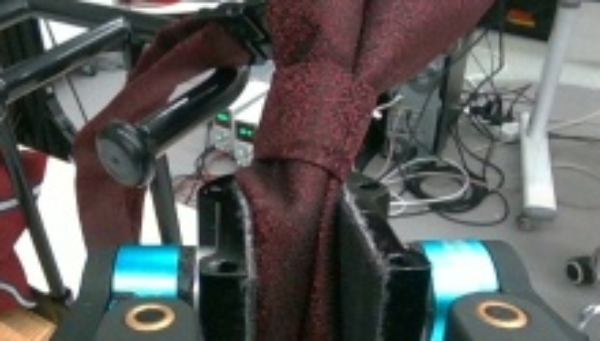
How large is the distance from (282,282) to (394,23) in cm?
5.2

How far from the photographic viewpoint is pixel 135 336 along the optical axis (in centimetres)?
6.1

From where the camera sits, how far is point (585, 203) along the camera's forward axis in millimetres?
1601

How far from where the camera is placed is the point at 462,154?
1.790m

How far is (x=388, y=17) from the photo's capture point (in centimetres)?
11.3

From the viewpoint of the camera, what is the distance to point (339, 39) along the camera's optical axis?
108 millimetres

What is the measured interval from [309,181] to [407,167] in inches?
63.25

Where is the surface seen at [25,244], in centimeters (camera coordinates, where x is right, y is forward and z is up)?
(-18.3, 37.4, -4.9)

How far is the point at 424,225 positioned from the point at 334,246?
1.442m

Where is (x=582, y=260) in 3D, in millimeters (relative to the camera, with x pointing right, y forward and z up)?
(602, 1353, -197)

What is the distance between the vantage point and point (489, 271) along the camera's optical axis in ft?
0.276

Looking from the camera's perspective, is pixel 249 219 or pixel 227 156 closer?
pixel 249 219

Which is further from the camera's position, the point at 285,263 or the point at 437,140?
the point at 437,140

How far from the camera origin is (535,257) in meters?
1.412

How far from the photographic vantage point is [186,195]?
5.231 feet

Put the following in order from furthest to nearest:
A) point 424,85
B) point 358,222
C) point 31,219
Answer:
point 424,85 > point 31,219 > point 358,222

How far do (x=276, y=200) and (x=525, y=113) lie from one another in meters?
1.959
